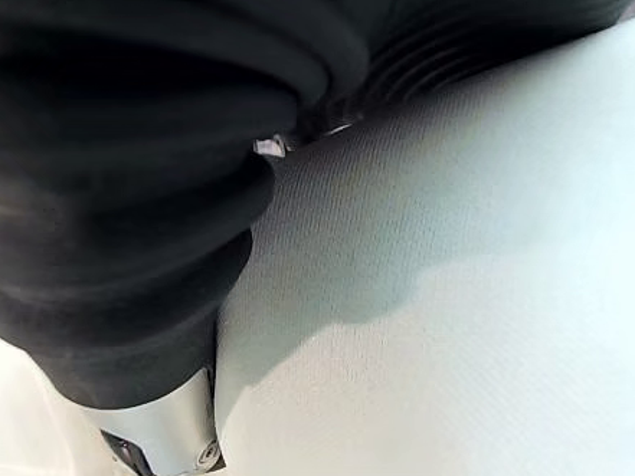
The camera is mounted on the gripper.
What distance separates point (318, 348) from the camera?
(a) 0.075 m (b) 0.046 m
(a) 0.075 m
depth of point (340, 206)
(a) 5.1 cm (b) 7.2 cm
(b) 7.2 cm
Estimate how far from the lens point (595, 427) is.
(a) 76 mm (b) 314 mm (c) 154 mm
(a) 76 mm
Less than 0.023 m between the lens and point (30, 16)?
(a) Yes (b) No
(b) No
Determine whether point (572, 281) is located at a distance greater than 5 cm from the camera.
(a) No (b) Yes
(b) Yes
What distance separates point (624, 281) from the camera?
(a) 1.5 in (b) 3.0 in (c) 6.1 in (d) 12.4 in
(b) 3.0 in
